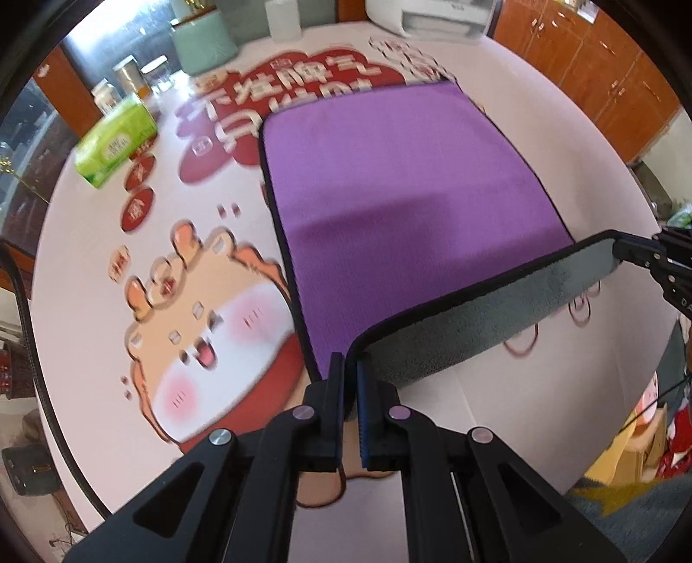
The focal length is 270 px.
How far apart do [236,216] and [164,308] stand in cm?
10.5

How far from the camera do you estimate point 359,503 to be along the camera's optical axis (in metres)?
0.155

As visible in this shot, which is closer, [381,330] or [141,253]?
[381,330]

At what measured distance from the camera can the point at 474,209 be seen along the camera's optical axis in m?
0.214

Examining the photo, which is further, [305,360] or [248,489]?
[305,360]

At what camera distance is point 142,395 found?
175 mm

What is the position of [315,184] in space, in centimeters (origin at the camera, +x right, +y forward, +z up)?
(-2.6, 22.1, 9.6)

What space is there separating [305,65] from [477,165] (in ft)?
0.994

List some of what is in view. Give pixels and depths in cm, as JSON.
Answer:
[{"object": "purple towel", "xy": [402, 182], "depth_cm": 22.1}]

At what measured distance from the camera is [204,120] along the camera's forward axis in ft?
0.869

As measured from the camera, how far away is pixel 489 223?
0.211 metres

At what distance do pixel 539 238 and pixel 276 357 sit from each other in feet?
0.864

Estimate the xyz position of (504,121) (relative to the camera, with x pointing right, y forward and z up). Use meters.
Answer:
(0.221, 0.261, 0.237)

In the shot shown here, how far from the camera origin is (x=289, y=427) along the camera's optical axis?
0.067m

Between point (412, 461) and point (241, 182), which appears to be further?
point (241, 182)

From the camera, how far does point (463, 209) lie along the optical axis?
0.214 m

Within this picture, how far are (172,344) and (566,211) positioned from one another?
432mm

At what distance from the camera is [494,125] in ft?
0.823
